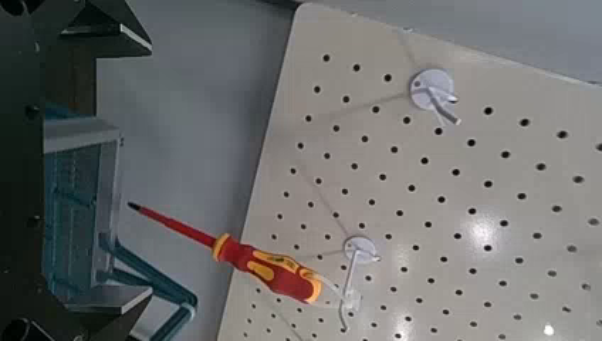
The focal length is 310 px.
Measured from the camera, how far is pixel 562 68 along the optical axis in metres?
0.25

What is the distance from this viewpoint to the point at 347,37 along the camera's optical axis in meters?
0.27

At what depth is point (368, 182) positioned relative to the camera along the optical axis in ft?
0.99

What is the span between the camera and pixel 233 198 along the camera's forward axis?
1.291 feet

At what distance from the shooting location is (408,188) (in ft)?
0.96

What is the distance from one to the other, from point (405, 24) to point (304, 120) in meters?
0.12

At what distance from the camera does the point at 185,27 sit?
33.8 cm

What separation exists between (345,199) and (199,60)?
22.4 centimetres

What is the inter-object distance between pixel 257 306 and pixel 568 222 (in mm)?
347

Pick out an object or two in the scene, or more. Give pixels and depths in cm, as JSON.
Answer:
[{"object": "handle", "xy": [159, 282], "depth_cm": 31.3}]

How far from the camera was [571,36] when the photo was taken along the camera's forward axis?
0.800 feet

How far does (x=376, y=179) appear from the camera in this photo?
300mm

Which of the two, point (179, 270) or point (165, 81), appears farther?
point (179, 270)

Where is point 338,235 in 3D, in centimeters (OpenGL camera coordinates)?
(3.8, -6.6, -33.3)

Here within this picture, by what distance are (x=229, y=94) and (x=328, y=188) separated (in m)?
0.15

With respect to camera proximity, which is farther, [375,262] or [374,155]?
[375,262]

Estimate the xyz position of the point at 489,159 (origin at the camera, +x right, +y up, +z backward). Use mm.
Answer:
(160, 12, -264)

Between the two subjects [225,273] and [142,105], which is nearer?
[142,105]
